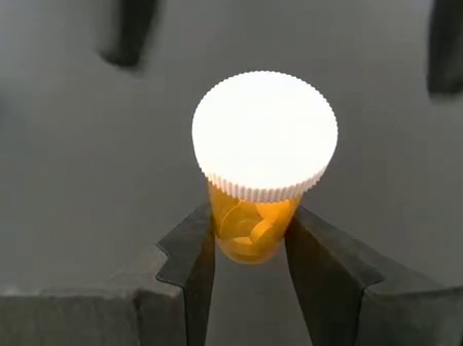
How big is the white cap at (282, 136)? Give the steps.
Actual size ~ 2.8 cm
Endpoints: (192, 136), (336, 136)
Size in pixels = 336 - 192 = 144 px
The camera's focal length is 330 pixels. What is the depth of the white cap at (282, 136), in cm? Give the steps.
Distance = focal length * actual size / size in pixels = 330 * 2.8 / 144 = 6.4 cm
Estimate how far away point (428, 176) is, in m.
0.177
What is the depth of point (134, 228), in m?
0.166
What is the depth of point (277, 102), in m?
0.070
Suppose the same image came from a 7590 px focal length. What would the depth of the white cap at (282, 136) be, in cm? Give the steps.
Distance = focal length * actual size / size in pixels = 7590 * 2.8 / 144 = 147.6 cm
